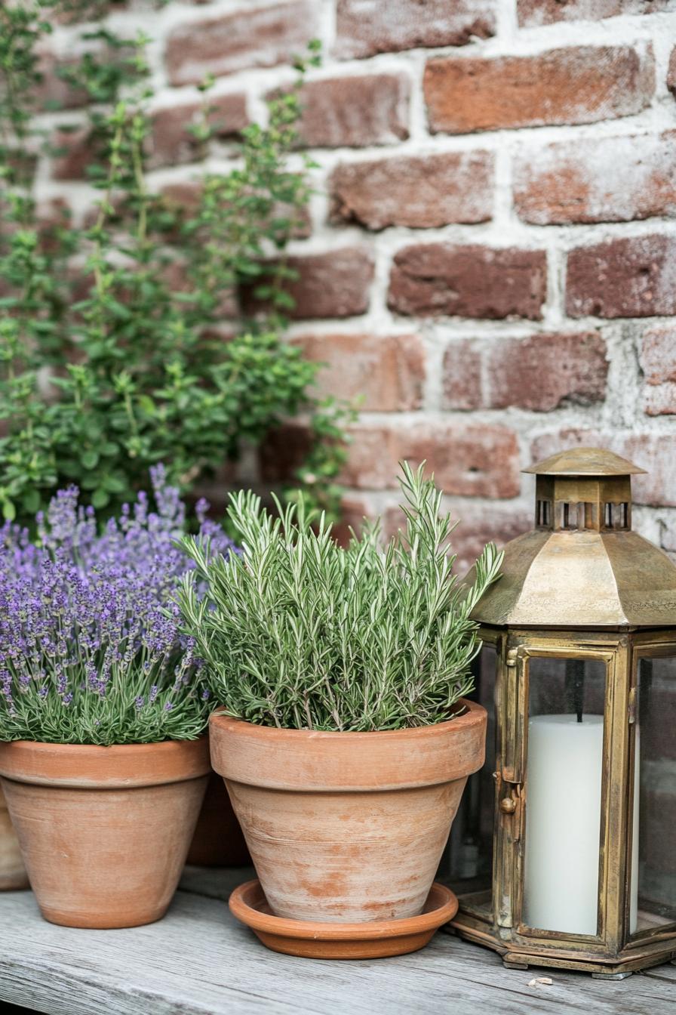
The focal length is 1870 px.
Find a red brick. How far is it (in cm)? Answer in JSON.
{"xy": [537, 88], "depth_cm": 162.6}
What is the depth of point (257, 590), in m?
1.365
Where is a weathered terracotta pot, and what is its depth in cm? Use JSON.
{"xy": [348, 811], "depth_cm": 133.7}
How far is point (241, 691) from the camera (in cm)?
138.0
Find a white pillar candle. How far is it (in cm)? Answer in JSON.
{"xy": [563, 822], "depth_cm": 138.7}
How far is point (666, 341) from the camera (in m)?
1.560
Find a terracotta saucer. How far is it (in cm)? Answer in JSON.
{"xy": [342, 933], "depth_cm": 135.0}
